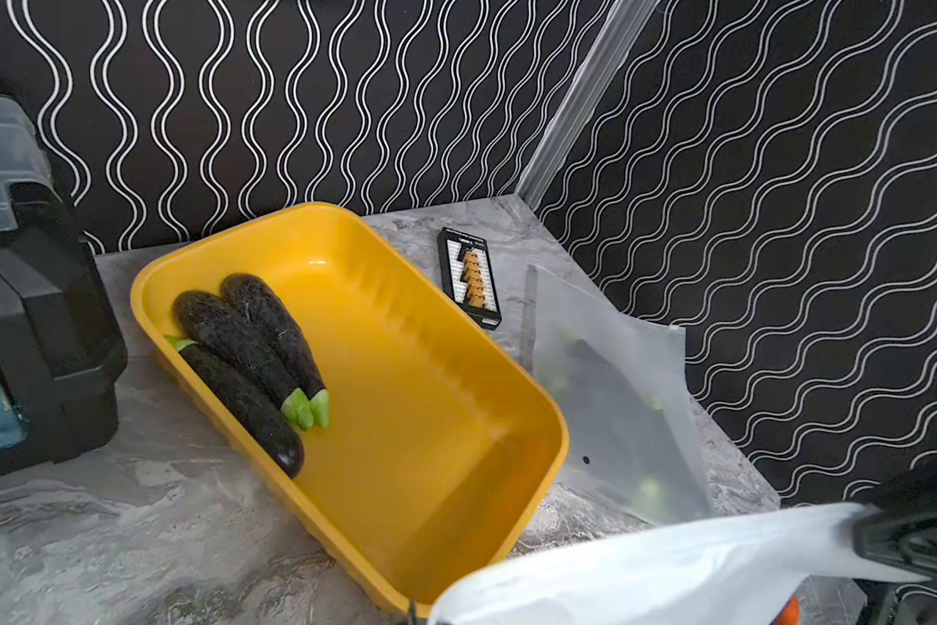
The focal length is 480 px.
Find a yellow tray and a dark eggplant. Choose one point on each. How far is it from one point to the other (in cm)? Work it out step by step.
Yellow tray: at (422, 482), depth: about 44.6 cm
Dark eggplant: at (246, 401), depth: about 38.3 cm
Offset in the image plane: about 15.7 cm
Depth offset = 44.6 - 38.3 = 6.3 cm
Total distance = sqrt(offset in the image plane^2 + depth offset^2) = sqrt(15.7^2 + 6.3^2) = 16.9 cm
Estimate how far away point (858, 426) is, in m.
0.581
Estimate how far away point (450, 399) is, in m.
0.511
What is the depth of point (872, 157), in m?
0.508
